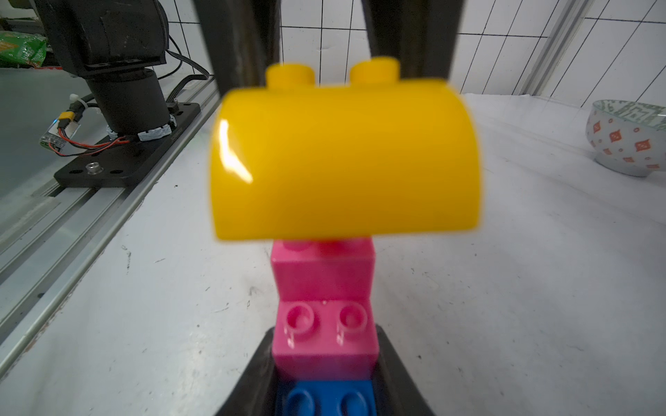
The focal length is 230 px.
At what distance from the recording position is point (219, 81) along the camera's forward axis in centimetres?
5.2

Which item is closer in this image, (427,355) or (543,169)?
(427,355)

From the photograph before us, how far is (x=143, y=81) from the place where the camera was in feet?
0.796

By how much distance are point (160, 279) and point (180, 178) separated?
0.376ft

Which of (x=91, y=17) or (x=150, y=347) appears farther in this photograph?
(x=91, y=17)

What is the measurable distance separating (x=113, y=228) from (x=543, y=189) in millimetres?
405

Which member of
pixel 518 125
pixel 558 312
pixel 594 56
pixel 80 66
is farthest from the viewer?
pixel 594 56

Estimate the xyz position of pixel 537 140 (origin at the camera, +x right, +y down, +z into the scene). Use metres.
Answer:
(0.317, -0.093, 0.345)

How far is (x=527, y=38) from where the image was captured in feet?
1.725

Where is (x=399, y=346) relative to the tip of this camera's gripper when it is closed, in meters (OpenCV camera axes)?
(0.041, 0.019, 0.031)

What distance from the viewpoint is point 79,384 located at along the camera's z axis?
108 mm

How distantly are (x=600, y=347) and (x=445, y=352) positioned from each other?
0.091 m

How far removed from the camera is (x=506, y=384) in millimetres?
116

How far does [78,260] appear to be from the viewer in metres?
0.158

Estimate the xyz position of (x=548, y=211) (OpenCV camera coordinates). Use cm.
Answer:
(21.3, 0.3, 22.1)

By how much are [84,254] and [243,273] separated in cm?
11.4

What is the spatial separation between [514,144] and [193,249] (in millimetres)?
417

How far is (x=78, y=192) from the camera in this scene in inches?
8.28

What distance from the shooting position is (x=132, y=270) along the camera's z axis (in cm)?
15.4

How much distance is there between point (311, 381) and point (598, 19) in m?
0.770

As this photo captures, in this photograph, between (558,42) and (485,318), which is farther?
(558,42)

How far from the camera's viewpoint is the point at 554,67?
529 millimetres

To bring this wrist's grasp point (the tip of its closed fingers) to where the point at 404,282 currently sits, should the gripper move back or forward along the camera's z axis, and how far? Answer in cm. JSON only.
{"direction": "forward", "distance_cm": 6.1}

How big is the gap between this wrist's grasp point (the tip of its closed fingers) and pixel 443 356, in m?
0.073

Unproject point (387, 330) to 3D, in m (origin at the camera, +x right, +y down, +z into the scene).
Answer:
(0.037, 0.065, 0.132)

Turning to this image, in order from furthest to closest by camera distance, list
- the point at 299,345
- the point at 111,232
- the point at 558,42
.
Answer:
1. the point at 558,42
2. the point at 111,232
3. the point at 299,345

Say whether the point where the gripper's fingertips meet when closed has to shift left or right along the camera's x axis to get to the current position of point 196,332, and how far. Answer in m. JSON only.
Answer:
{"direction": "left", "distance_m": 0.070}
